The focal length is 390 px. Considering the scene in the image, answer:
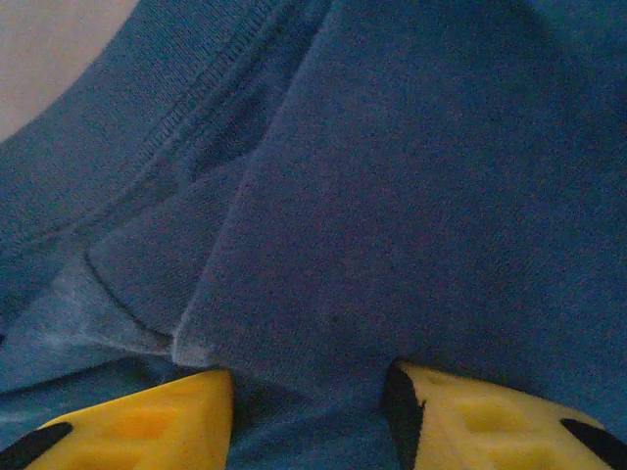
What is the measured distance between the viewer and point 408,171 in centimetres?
8.1

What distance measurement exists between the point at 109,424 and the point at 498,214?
0.085 m

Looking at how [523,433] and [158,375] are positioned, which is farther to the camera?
[158,375]

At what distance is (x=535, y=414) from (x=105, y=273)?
0.310 ft

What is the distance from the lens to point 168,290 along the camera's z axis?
3.55 inches

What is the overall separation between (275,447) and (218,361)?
3.1 centimetres

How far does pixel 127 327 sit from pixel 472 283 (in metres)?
0.081

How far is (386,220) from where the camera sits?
8.3cm

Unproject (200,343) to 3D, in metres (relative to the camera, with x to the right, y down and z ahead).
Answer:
(-0.024, 0.024, 0.087)

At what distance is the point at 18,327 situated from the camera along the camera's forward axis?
0.333 feet

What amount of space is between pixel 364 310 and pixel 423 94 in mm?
48

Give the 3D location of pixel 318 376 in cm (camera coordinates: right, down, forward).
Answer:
(0.2, 3.2, 8.7)

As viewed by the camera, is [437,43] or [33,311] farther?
[33,311]

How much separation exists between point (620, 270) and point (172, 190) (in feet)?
0.332

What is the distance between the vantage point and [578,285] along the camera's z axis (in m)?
0.085

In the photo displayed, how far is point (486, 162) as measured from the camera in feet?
0.261

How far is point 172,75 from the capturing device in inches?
3.15

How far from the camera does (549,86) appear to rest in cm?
7.5

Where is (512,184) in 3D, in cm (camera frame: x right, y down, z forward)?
(4.3, -1.1, 8.0)

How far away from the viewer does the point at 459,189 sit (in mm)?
80
